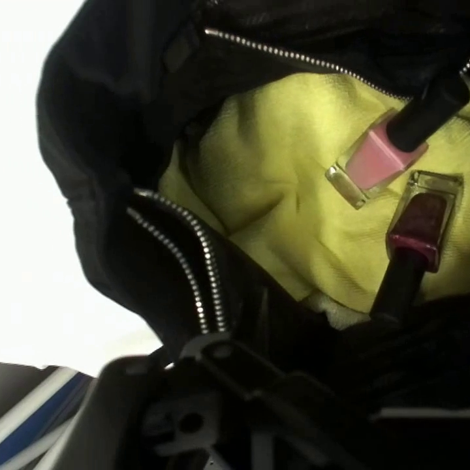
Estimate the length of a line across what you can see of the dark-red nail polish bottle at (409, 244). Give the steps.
True span ≈ 2.6 cm
Edges: (386, 237), (439, 254)
Span in pixels = √((439 - 386)² + (254 - 237)²) = 56 px
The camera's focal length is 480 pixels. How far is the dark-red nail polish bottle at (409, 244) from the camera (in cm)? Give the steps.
Distance = focal length · true span / span in pixels = 480 · 2.6 / 56 = 22.3 cm
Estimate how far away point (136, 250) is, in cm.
16.2
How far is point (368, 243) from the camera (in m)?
0.27
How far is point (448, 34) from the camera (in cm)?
20.8
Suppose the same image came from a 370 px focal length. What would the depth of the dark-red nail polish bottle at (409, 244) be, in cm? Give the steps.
Distance = focal length · true span / span in pixels = 370 · 2.6 / 56 = 17.2 cm
